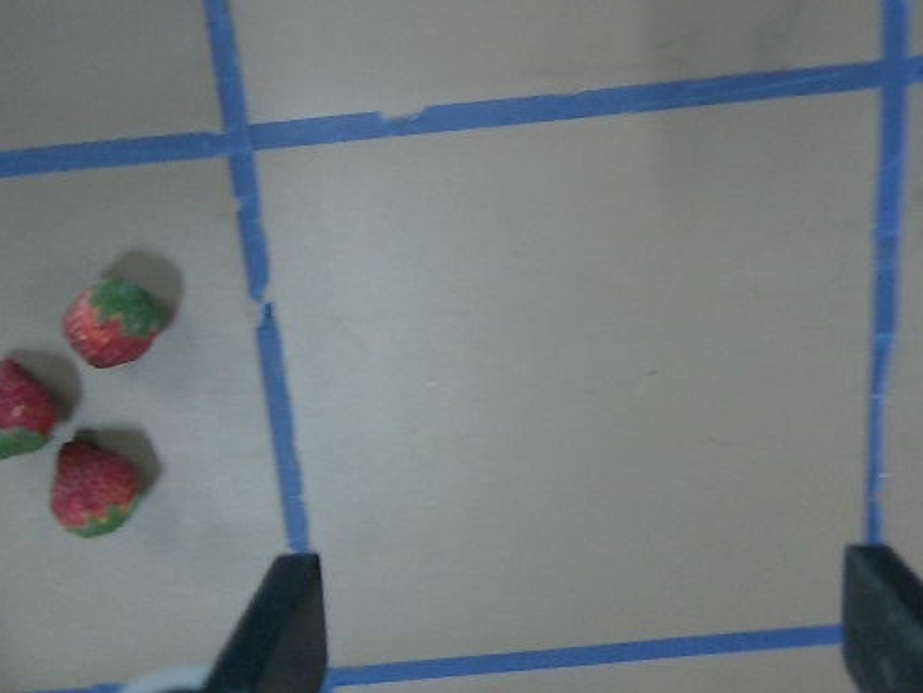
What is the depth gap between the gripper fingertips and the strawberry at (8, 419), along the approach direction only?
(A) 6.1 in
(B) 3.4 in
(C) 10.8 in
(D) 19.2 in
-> (A) 6.1 in
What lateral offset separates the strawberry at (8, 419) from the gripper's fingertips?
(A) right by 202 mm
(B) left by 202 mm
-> (B) left by 202 mm
